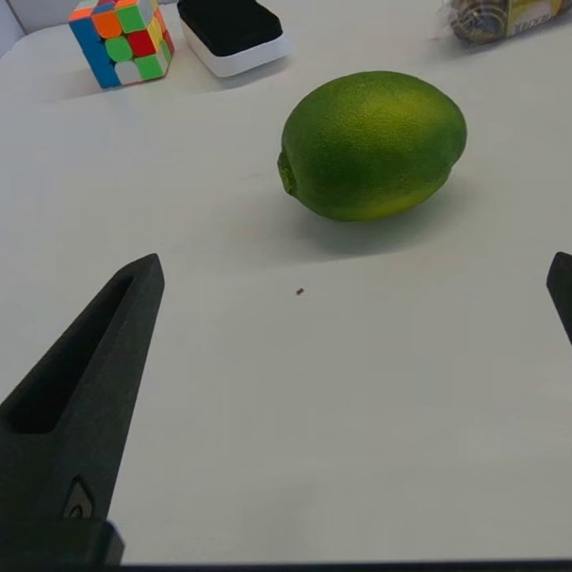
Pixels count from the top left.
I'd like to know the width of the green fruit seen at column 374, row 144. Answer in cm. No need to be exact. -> 8
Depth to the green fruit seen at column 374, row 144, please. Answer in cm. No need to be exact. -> 21
